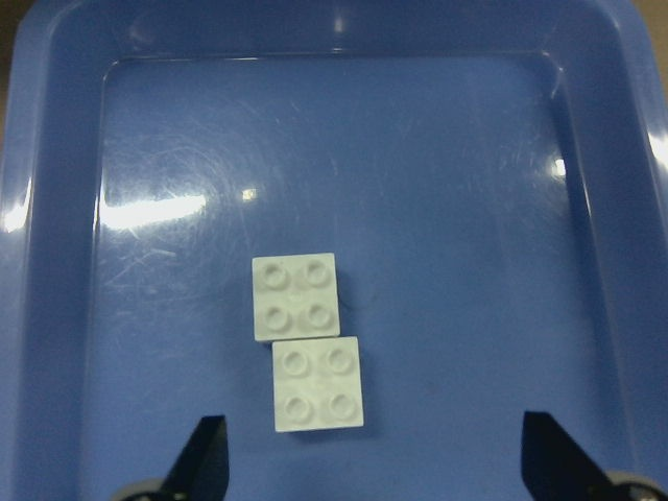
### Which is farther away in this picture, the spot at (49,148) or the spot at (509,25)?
spot at (509,25)

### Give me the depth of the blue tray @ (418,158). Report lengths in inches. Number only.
8.6

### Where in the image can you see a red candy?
red candy not found

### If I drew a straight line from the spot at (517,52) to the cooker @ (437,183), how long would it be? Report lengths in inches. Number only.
not visible

